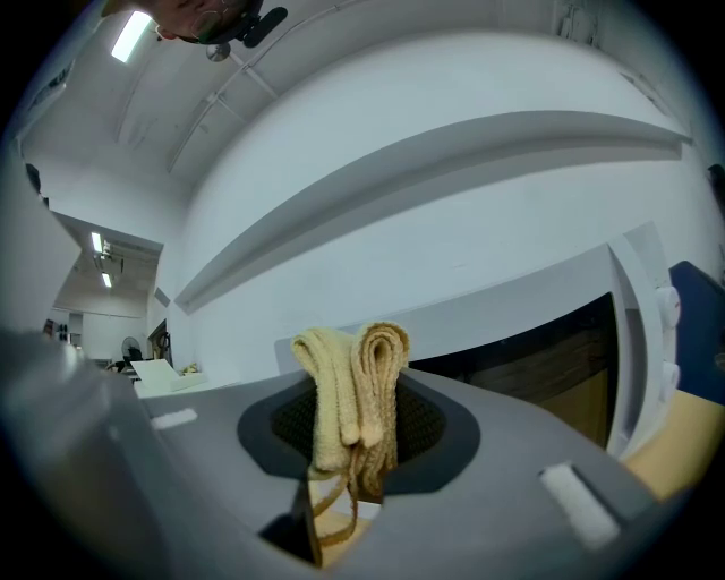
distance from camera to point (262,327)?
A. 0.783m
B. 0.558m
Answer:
A
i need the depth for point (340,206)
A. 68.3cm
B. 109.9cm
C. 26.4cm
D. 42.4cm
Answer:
A
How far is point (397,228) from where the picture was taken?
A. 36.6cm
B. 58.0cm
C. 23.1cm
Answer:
B
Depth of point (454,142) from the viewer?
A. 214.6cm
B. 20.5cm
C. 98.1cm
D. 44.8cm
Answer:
D
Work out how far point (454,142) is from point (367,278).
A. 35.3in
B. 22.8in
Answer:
B
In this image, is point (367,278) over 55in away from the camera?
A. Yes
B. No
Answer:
B
